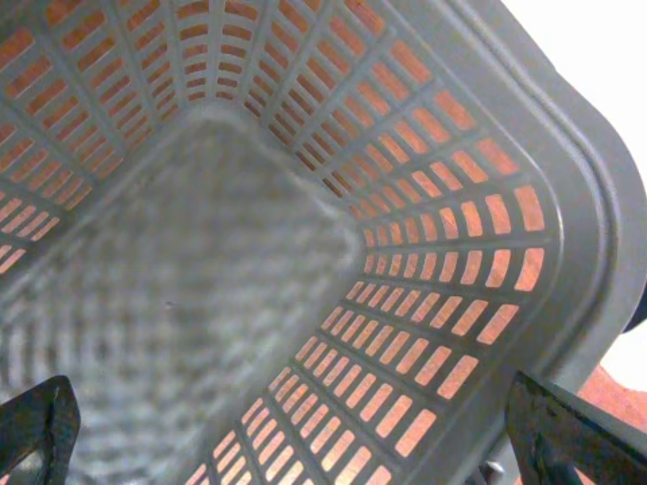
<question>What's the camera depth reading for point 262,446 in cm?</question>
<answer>The camera is 32.7 cm from point 262,446.</answer>
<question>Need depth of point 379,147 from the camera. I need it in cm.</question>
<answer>About 31.1 cm from the camera.</answer>
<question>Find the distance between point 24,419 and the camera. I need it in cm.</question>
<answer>Roughly 7.3 cm.</answer>
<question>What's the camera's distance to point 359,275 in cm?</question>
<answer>It's about 42.5 cm away.</answer>
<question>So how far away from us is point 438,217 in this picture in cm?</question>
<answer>The camera is 32.1 cm from point 438,217.</answer>
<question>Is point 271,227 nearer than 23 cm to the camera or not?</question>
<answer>no</answer>
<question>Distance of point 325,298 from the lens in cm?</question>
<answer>I'd say 42.6 cm.</answer>
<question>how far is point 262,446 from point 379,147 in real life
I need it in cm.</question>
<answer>About 23.8 cm.</answer>
